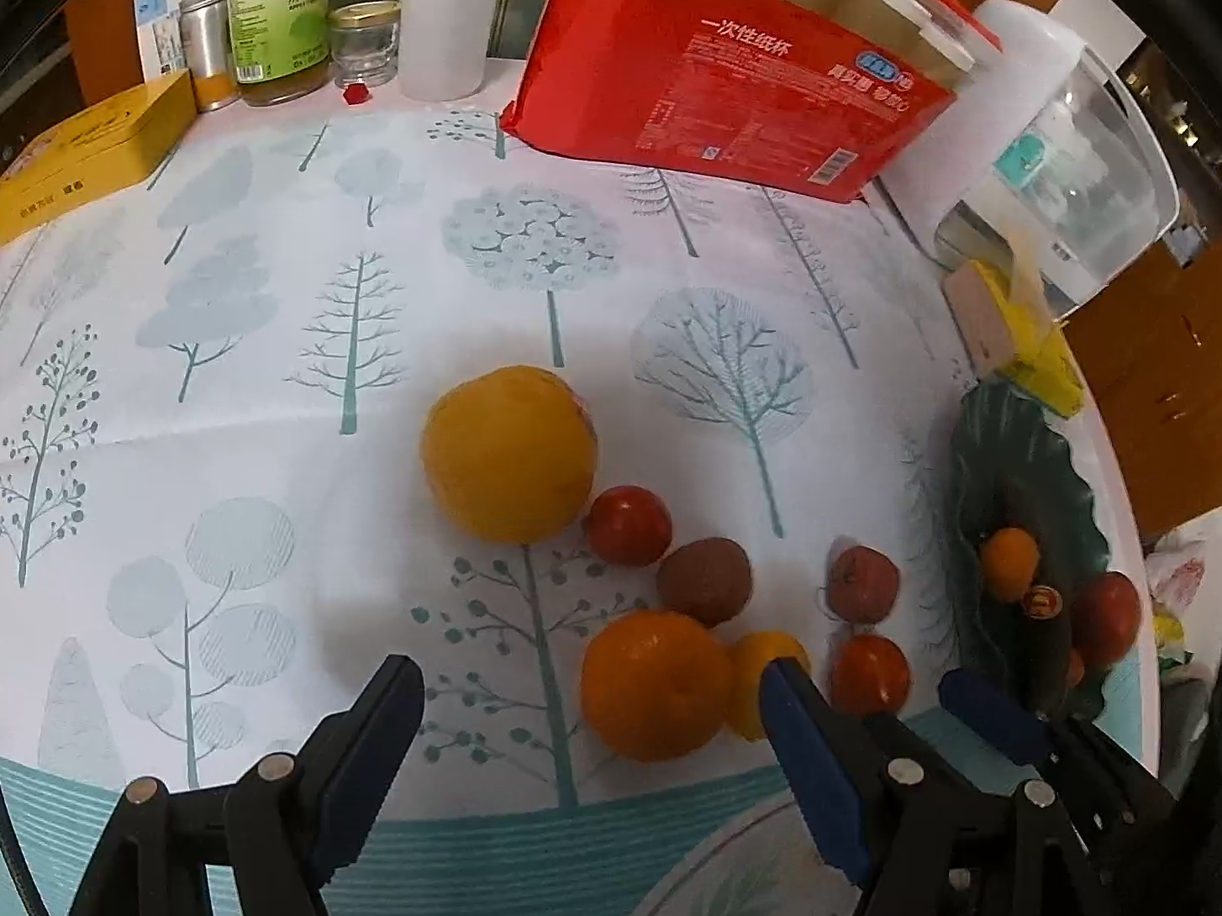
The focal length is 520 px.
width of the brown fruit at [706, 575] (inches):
1.2
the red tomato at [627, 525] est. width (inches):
1.1
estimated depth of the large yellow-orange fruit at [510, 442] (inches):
5.3
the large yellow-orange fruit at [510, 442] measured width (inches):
1.9
